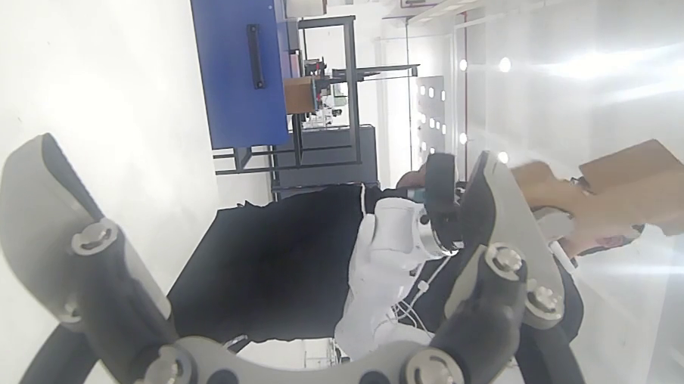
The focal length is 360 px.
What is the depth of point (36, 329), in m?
0.265
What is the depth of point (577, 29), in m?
4.856
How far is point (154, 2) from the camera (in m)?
0.532
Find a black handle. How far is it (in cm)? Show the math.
Location: (252, 29)
Endpoints: (252, 24), (258, 88)
Span in the image = √((258 − 252)² + (88 − 24)²) = 64 px
True span ≈ 13.7 cm
Depth = focal length × true span / span in the image = 360 × 13.7 / 64 = 77.1 cm
